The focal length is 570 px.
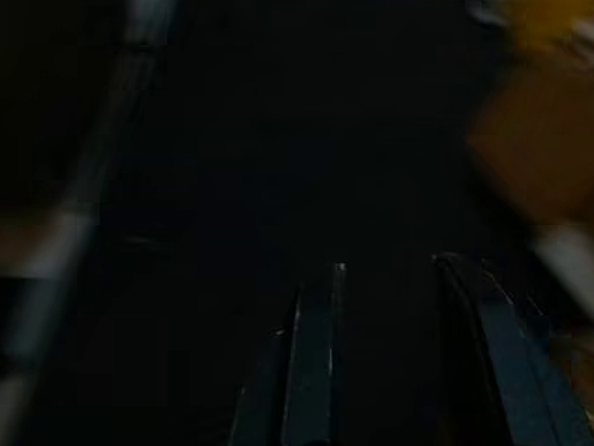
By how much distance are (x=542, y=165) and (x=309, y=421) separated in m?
0.945

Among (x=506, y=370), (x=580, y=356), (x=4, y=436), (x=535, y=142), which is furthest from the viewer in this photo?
(x=535, y=142)

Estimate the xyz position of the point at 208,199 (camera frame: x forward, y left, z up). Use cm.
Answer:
(98.0, 14.7, 4.1)

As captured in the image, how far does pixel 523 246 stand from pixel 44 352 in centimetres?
77.4

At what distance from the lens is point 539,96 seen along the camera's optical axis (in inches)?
36.09

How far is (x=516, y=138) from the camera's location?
95.2 cm

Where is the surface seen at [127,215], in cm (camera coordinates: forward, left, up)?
(94.5, 26.9, 1.2)

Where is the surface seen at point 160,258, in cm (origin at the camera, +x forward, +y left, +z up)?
(90.7, 20.7, -5.3)

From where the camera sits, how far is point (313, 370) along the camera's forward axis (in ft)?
0.252

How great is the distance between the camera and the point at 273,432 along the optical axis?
0.069 meters

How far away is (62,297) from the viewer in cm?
85.7

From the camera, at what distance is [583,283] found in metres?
0.866

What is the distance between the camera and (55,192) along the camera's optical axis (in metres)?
0.924

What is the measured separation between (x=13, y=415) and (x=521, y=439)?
2.650 ft

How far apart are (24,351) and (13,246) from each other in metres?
0.158

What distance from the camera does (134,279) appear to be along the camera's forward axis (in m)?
0.882

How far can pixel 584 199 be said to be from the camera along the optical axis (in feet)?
2.854

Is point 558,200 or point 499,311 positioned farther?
point 558,200

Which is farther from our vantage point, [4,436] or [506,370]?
[4,436]

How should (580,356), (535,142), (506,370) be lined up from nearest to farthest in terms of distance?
(506,370) < (580,356) < (535,142)
